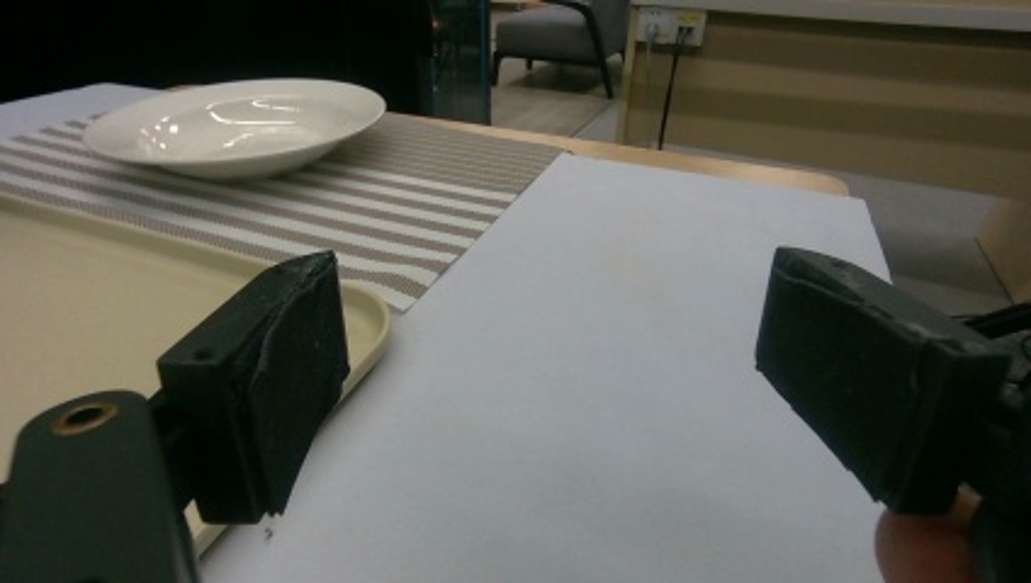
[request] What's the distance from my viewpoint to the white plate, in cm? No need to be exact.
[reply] It's roughly 46 centimetres from the lens.
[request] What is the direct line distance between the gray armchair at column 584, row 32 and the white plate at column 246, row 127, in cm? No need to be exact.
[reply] My estimate is 277 centimetres.
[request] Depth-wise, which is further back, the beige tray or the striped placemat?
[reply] The striped placemat is the more distant one.
